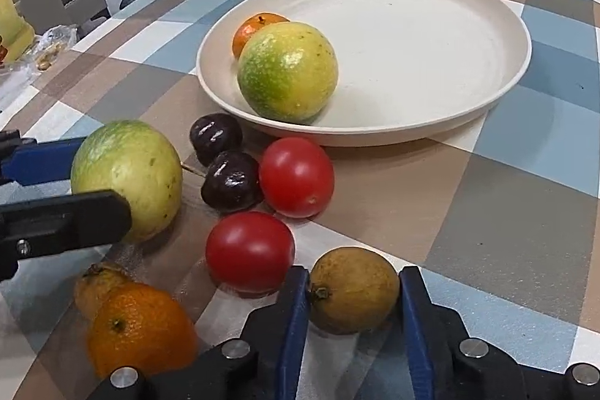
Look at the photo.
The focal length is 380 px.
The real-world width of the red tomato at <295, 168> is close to 2.9 centimetres.
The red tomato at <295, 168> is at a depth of 13.9 centimetres.
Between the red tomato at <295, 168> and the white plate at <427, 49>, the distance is 13.7 centimetres.
